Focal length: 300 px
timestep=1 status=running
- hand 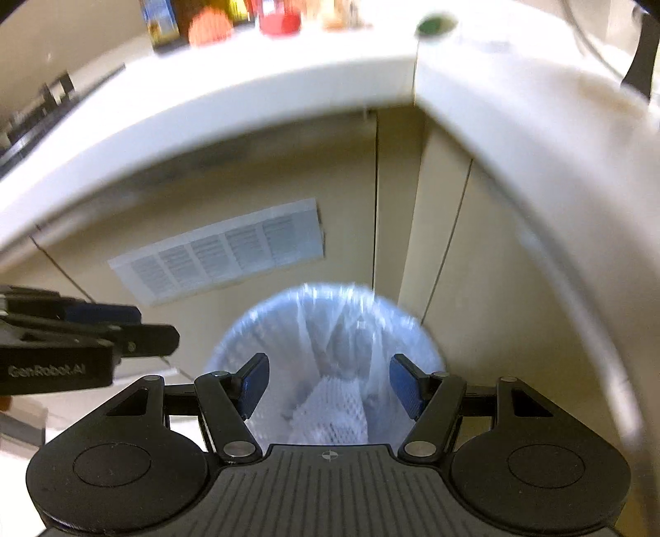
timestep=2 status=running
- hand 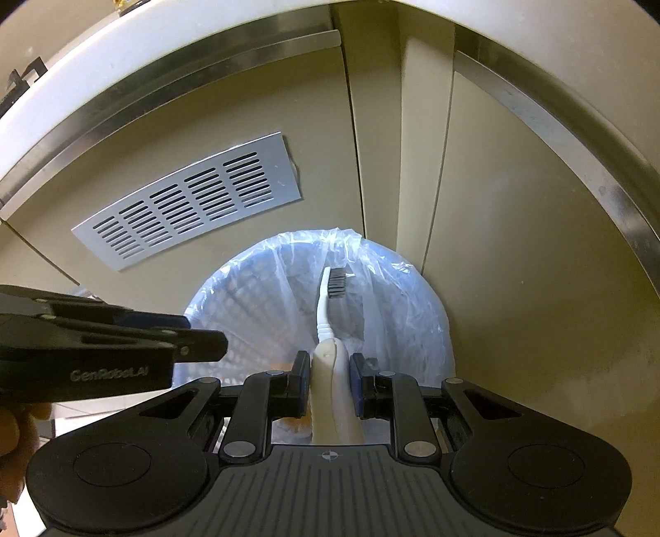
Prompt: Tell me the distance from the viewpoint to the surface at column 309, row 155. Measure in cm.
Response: 25.3 centimeters.

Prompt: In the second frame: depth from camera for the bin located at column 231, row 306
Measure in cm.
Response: 30.8 centimeters.

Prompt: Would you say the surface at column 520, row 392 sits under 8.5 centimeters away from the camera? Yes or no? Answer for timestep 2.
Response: No.

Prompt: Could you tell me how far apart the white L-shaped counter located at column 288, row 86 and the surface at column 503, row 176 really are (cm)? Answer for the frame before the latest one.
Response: 14.1 centimeters.

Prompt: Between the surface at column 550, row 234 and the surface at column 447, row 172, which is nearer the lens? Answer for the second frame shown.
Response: The surface at column 550, row 234.

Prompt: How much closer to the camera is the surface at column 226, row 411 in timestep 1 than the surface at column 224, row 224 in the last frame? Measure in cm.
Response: 21.9 centimeters.

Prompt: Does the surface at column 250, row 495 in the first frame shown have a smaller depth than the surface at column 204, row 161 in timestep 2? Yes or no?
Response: Yes.

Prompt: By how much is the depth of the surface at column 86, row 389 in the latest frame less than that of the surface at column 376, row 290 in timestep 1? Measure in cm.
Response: 35.7 centimeters.

